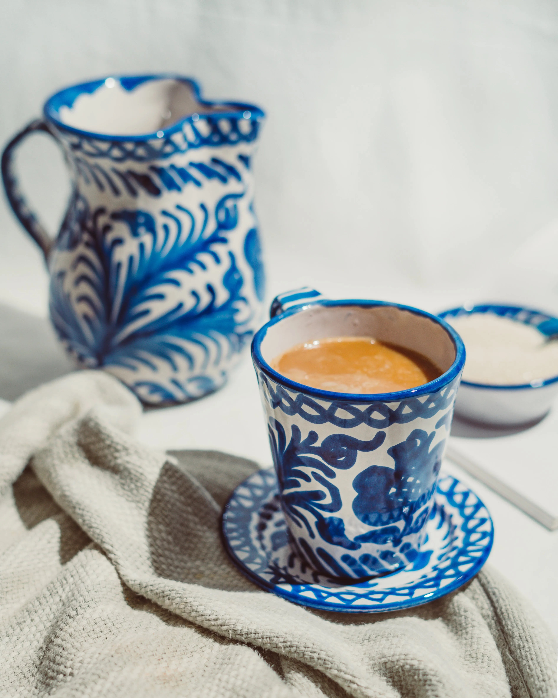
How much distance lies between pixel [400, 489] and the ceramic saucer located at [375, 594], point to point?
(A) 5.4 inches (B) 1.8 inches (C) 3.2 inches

(B)

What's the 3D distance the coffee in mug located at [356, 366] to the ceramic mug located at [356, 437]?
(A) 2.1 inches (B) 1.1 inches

(A)

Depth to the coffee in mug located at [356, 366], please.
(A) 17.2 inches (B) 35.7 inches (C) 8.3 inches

(A)

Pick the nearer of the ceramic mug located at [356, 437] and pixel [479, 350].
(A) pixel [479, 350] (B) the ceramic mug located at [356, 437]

(B)

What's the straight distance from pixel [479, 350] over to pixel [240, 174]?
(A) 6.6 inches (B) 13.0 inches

(A)

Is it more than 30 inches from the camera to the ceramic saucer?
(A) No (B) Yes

(A)

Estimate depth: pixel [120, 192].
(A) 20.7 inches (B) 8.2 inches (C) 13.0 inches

(A)

